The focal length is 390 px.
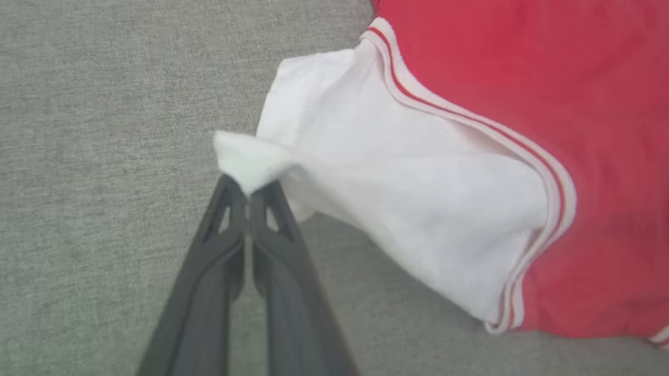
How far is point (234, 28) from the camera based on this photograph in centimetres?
18.1

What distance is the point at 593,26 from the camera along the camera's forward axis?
25.9 centimetres

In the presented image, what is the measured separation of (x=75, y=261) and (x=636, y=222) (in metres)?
0.231

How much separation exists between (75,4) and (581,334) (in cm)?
26.3

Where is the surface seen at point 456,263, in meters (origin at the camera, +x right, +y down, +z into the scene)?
(0.043, 0.027, 0.154)

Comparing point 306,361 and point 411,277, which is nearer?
point 306,361

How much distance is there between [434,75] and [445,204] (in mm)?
79

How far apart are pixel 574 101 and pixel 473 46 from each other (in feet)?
0.194

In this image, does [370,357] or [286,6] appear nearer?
[370,357]

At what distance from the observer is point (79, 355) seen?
0.116m

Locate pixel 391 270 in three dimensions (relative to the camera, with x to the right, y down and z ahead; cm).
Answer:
(2.1, 3.1, 15.9)

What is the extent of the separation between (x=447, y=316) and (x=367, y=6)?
0.520 feet

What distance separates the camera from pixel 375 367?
0.478 ft

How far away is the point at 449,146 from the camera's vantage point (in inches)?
7.05

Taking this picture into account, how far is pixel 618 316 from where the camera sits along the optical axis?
0.578 feet

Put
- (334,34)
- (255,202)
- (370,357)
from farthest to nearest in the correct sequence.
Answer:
(334,34) > (370,357) > (255,202)

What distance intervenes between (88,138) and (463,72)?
0.181 meters

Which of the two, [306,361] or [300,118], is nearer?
[306,361]

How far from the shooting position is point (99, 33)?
159 mm

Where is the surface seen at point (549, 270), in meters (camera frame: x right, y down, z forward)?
(0.084, 0.032, 0.173)

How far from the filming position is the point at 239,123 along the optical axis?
160mm

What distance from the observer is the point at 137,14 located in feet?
0.555

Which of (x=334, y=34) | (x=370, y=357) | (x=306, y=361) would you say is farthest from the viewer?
(x=334, y=34)
